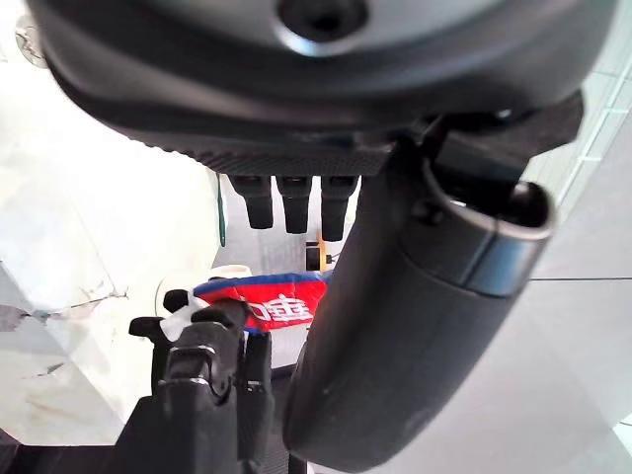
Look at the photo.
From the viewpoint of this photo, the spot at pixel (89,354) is 0.308 m away.
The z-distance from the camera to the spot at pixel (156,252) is 0.430 m.
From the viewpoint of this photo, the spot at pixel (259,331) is 0.235 m away.
